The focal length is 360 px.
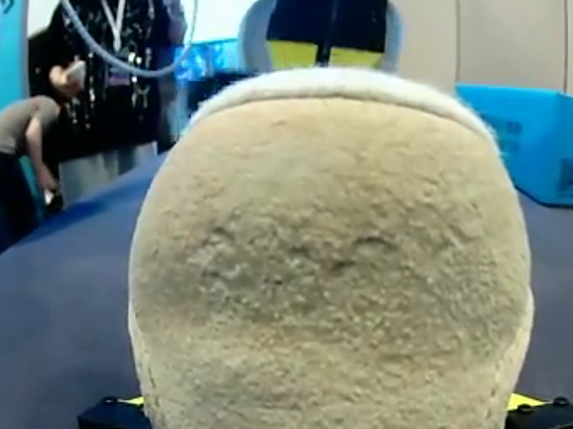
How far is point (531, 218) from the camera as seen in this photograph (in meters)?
0.313

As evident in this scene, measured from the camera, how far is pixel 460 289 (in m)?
0.047

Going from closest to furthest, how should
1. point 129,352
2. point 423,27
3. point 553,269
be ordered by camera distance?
point 129,352, point 553,269, point 423,27

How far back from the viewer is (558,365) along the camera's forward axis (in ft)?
0.423

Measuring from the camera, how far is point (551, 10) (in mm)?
1649

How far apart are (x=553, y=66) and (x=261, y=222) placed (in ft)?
8.879

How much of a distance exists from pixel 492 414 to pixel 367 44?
0.138 m

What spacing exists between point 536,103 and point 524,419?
432 millimetres

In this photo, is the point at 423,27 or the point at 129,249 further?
the point at 423,27

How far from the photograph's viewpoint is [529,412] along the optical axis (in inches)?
2.35

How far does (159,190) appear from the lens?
0.058m

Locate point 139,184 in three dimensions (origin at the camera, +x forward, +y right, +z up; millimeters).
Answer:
(531, -234, 51)

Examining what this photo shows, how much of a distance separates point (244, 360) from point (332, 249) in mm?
21

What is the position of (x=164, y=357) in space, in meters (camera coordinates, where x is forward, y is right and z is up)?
(0.054, -0.021, -0.023)

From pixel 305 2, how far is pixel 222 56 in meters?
2.217

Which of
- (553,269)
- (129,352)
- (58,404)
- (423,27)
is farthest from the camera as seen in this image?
(423,27)

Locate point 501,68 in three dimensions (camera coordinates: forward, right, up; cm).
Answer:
(191.4, 137.0, 102.3)

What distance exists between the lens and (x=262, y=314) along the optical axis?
50 millimetres

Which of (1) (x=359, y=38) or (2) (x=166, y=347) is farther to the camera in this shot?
(1) (x=359, y=38)

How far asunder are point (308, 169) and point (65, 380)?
0.603 feet

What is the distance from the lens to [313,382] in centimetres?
4.7

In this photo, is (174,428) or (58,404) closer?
(174,428)

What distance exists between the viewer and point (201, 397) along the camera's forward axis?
50 mm
